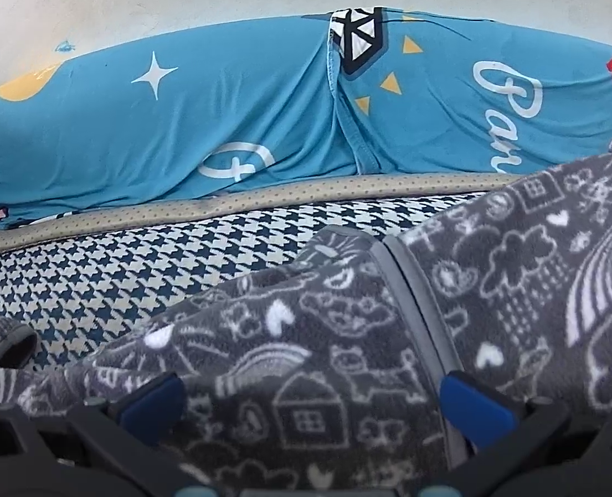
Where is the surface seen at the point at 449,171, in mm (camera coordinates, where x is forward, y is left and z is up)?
(403, -147, 81)

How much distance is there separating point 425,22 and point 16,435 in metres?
0.45

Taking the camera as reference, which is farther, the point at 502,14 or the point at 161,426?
the point at 502,14

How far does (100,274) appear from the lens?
0.33m

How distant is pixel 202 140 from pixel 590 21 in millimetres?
534

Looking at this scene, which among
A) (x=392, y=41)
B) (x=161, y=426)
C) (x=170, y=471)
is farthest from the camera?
(x=392, y=41)

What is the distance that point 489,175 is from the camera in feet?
1.30

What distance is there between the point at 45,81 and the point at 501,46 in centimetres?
50.4

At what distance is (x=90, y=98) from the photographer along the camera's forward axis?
37.8 centimetres

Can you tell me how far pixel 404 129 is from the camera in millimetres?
390

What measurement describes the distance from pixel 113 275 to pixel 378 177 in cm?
26.4

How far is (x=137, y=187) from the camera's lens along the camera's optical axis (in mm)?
410

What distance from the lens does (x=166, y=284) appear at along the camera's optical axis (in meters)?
0.32

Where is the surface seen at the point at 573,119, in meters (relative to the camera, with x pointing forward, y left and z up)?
(0.379, -0.300, 0.152)

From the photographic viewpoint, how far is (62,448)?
0.252 ft

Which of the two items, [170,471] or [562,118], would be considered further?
[562,118]

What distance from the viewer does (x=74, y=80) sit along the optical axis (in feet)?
1.24

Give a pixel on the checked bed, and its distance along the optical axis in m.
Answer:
[132, 275], 0.330 m
